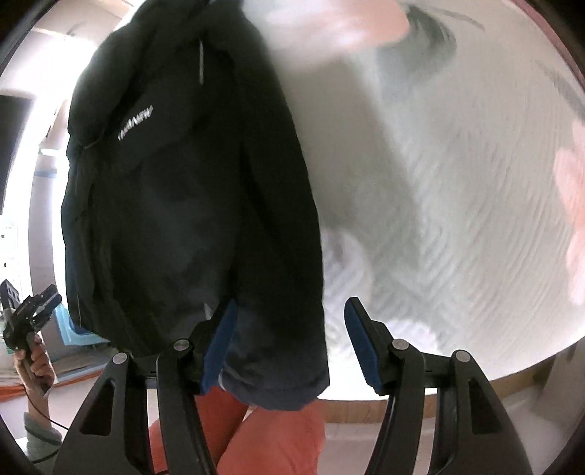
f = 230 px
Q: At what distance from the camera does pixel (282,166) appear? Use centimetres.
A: 14.7 centimetres
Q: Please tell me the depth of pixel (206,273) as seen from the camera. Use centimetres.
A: 16.1 centimetres
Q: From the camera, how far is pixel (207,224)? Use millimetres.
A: 157 millimetres
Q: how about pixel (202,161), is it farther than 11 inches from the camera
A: no
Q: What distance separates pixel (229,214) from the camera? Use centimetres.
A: 15.3 centimetres
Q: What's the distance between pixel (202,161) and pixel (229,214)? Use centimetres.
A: 5.1 centimetres
